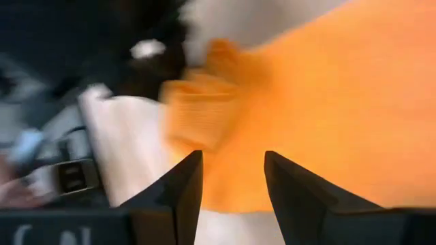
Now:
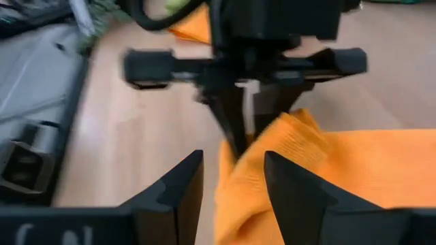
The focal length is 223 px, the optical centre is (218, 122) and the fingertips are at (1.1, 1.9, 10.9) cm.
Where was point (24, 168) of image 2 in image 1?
[72, 177]
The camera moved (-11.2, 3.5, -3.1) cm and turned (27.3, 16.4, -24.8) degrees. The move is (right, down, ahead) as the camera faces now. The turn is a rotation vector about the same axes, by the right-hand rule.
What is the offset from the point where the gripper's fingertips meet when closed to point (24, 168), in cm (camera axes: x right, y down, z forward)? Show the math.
Match in image 1: (72, 177)
Lens distortion: small
With the camera's turn undone = (72, 177) rotated by (-27.3, -16.4, 24.8) degrees = (-146, 220)
Shift in x = -146 − 24 = -170 px
Pixels from centre = -146 − 218 = -364 px
Depth = (focal length × move right − pixels from centre × move ahead) / shift = (223 × (-11.2) − (-364) × (-3.1)) / (-170) = (-2497.6 − 1128.4) / (-170) = -3626 / (-170) = 21.3 cm
Right of the camera ≈ -18.8 cm
Down from the camera ≈ 4.5 cm
Offset = (right, down, depth) − fingertips = (-18.8, 4.5, 21.3) − (1.1, 1.9, 10.9) = (-19.9, 2.6, 10.4) cm
If I closed now, would that point be between the fingertips? no
